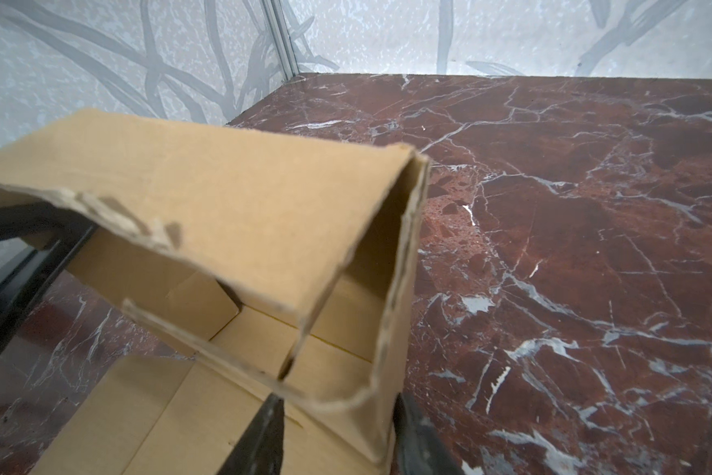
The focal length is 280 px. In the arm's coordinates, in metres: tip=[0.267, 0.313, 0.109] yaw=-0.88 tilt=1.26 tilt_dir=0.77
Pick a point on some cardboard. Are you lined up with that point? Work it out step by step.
Cardboard: at (284, 217)
Spot straight below the gripper: (332, 405)
Error right in the picture ≈ 0.004 m
Error up in the picture ≈ 0.019 m
Picture right, in the arm's axes = (cos(yaw), sin(yaw)) = (cos(-0.88), sin(-0.88)) = (0.637, -0.771)
Picture up, in the arm's axes = (-sin(yaw), cos(yaw)) = (0.771, 0.637)
Move = error right × picture right + error up × picture up = 0.004 × (0.637, -0.771) + 0.019 × (0.771, 0.637) = (0.017, 0.009) m
Target = tip + move = (0.267, 0.313) + (0.017, 0.009) = (0.284, 0.322) m
Length of the move = √(0.017² + 0.009²) = 0.019 m
Lined up (within 0.02 m)? 0.019 < 0.02, so yes
